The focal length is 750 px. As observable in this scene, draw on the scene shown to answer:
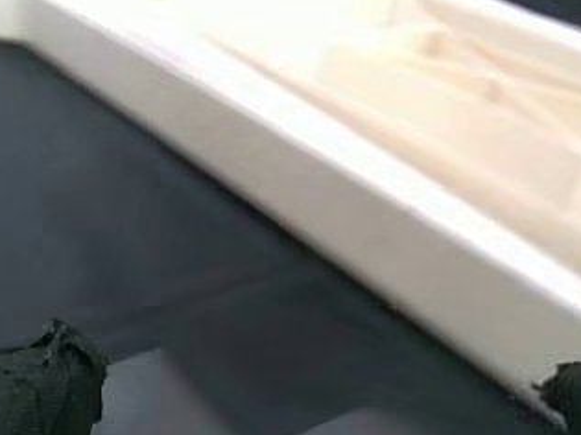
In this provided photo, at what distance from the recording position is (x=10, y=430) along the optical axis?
7.0cm

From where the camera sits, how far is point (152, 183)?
29.6 cm

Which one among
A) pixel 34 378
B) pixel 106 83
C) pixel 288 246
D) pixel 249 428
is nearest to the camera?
pixel 34 378

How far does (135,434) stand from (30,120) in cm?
19.3

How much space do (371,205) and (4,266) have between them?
12.3 cm

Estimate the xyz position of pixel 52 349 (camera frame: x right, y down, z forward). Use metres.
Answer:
(-0.028, 0.016, 0.089)

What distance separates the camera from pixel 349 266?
0.271 metres

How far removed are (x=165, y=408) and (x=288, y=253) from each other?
90 mm

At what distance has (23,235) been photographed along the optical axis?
25.3 centimetres

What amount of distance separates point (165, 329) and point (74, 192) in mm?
87

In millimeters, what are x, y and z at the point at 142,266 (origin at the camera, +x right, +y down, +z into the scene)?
(-48, 17, 247)

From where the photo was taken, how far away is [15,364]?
83 millimetres

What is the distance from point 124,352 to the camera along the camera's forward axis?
0.208m

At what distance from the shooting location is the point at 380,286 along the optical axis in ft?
0.857

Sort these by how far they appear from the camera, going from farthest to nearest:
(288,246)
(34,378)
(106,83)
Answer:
(106,83), (288,246), (34,378)

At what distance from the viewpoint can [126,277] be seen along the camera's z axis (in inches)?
9.46

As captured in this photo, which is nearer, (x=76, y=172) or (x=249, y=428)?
(x=249, y=428)

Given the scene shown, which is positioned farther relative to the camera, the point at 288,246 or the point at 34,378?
the point at 288,246

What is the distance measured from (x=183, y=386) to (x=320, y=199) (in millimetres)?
103

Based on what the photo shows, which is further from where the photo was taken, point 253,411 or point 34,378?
point 253,411

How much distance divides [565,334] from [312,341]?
74 mm

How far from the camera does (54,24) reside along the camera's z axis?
0.402 m

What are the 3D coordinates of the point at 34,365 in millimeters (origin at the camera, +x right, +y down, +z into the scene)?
(-29, 17, 84)
